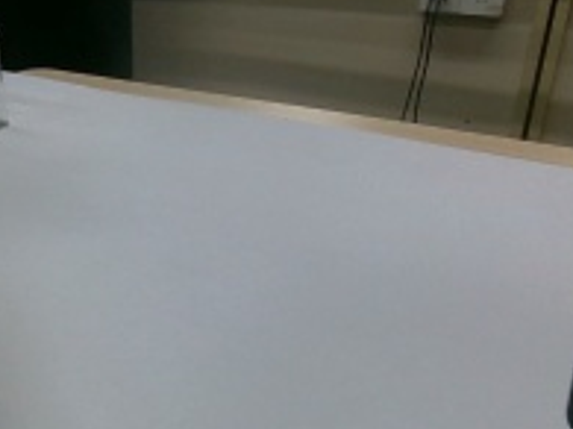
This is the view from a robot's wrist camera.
- depth reading for point (160, 33): 180.9 cm
- estimated depth of point (548, 274): 29.7 cm
- point (101, 33) observed depth: 146.3 cm
- depth reading for point (471, 386): 22.8 cm
